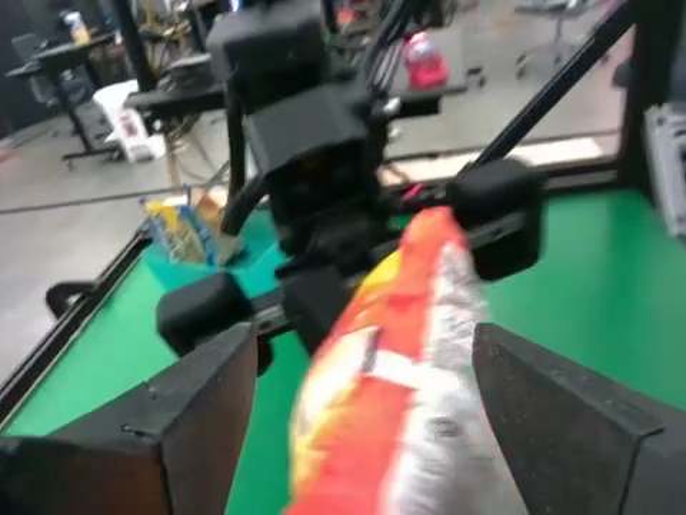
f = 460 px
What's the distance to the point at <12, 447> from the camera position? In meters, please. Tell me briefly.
The camera is separated from the point at <12, 447> by 0.034 meters.
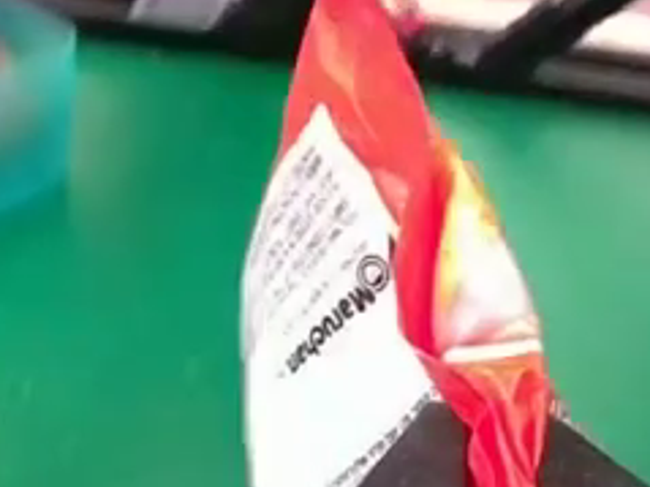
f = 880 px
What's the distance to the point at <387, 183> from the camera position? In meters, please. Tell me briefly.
The camera is separated from the point at <387, 183> by 0.118 meters.
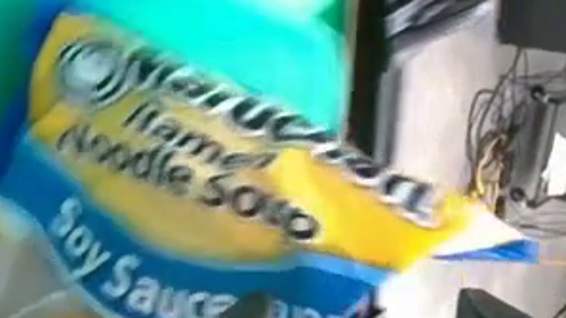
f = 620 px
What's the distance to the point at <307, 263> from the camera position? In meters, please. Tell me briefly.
The camera is separated from the point at <307, 263> by 0.119 meters.
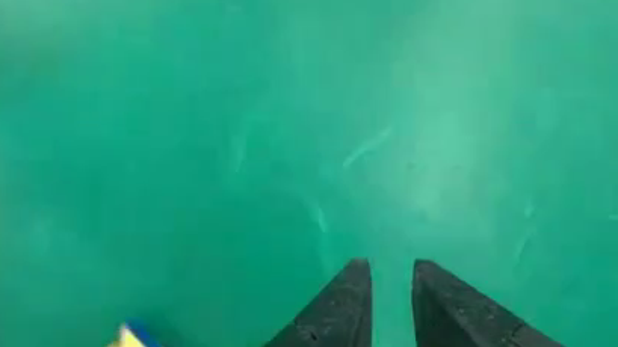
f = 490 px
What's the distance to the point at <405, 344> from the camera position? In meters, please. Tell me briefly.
The camera is separated from the point at <405, 344> by 0.220 meters.
